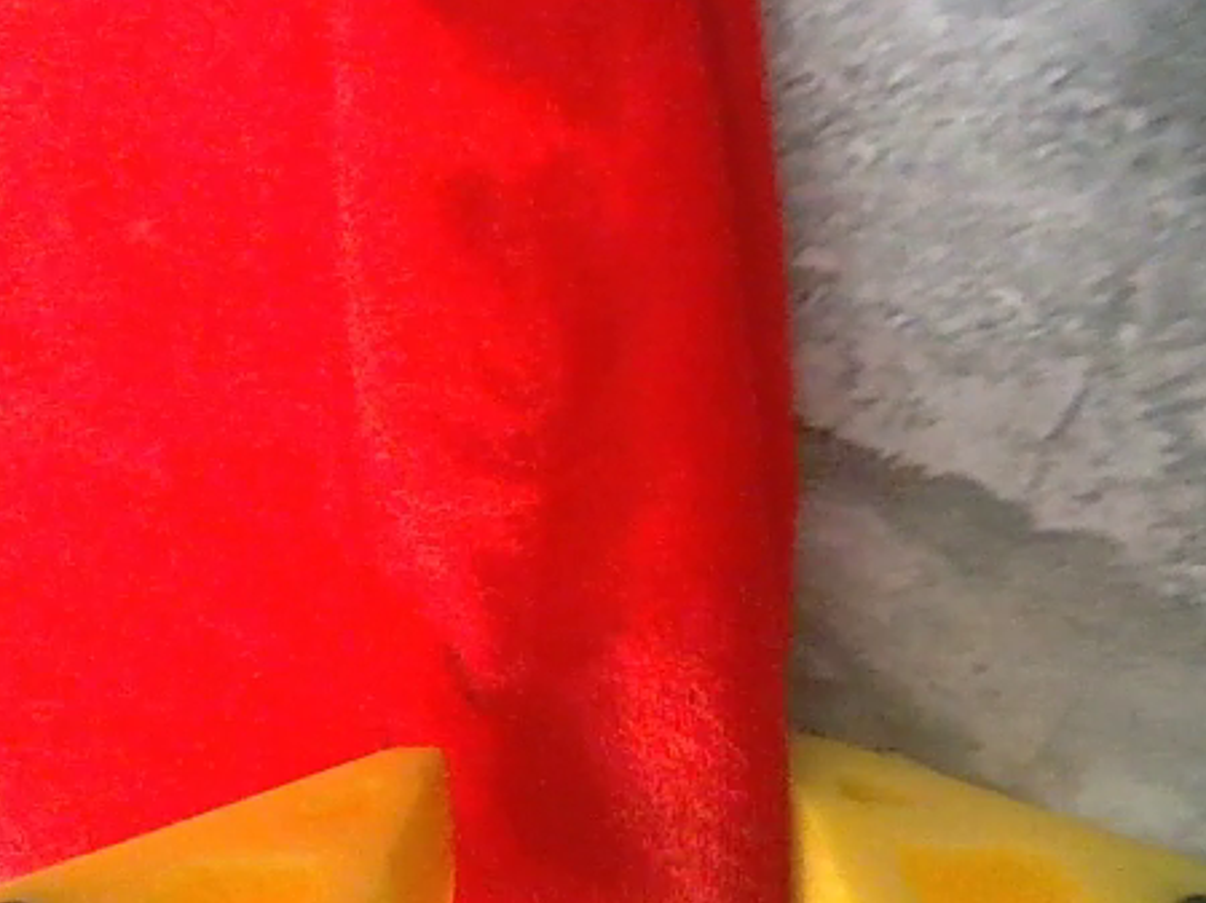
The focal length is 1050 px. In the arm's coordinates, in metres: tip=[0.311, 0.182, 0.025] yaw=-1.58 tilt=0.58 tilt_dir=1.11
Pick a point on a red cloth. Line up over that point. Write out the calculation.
Red cloth: at (258, 325)
Going straight down, the gripper lands at: (608, 788)
Error right in the picture ≈ -0.045 m
Error up in the picture ≈ 0.039 m
Picture right, in the arm's axes = (cos(yaw), sin(yaw)) = (cos(-1.58), sin(-1.58)) = (-0.009, -1.000)
Picture up, in the arm's axes = (-sin(yaw), cos(yaw)) = (1.000, -0.009)
Move = error right * picture right + error up * picture up = -0.045 * (-0.009, -1.000) + 0.039 * (1.000, -0.009) = (0.039, 0.045) m
Goal = tip + move = (0.311, 0.182) + (0.039, 0.045) = (0.350, 0.227) m
Distance to move = sqrt(0.039^2 + 0.045^2) = 0.060 m
Lined up to begin with (within 0.02 m)? 0.060 >= 0.02, so no
